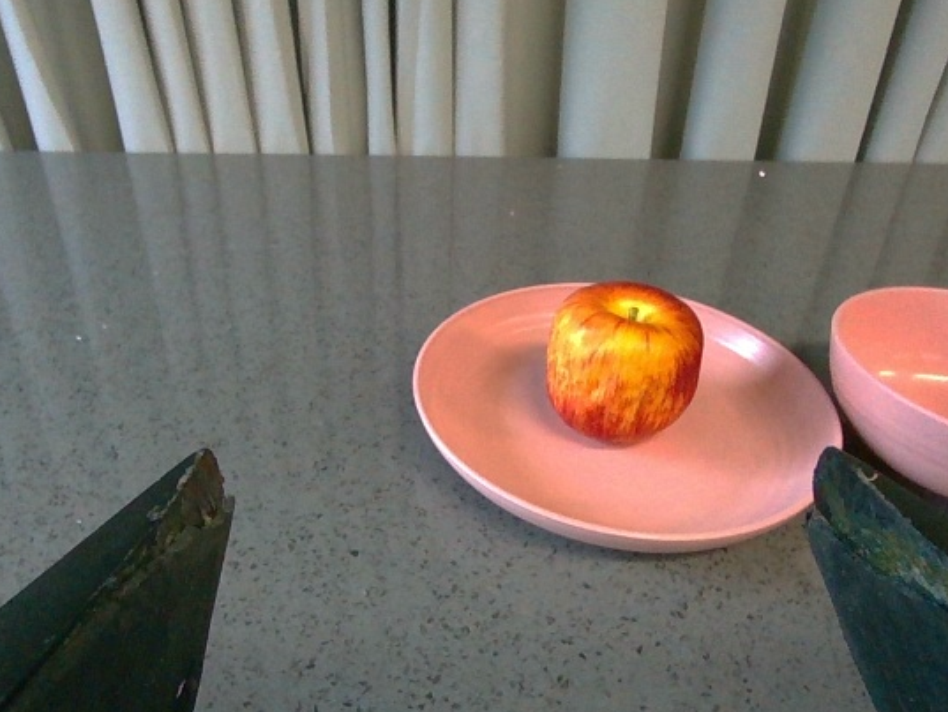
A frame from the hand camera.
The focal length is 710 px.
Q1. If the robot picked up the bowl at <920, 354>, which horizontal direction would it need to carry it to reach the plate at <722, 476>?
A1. left

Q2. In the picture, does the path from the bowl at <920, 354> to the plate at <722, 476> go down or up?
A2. down

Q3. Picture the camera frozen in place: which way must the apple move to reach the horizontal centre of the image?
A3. left

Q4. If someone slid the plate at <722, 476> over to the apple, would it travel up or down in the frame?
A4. up

